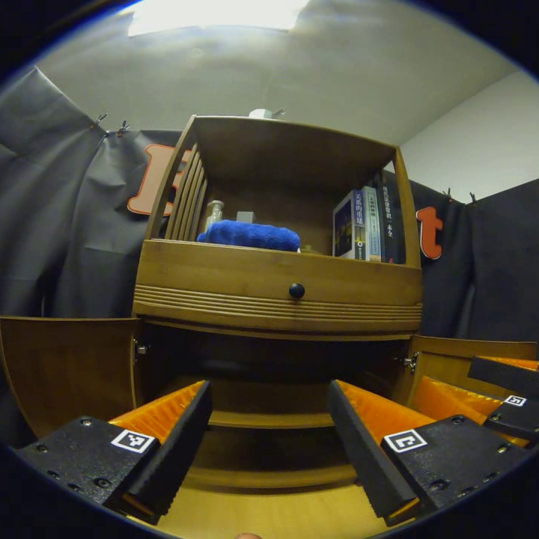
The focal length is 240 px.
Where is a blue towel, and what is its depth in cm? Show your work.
Pixel: (250, 235)
Opposite edges: (206, 230), (299, 241)
Size in pixels = sqrt((299 - 206)^2 + (241 - 230)^2) = 94 px
True size ≈ 16.9 cm
Distance from the camera = focal length * true size / size in pixels = 240 * 16.9 / 94 = 43.1 cm
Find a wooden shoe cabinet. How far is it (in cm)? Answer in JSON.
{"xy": [276, 288], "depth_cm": 37.1}
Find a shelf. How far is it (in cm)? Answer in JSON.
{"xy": [269, 419], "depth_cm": 37.7}
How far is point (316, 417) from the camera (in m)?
0.39
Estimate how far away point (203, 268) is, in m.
0.36
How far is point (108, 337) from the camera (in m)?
0.26
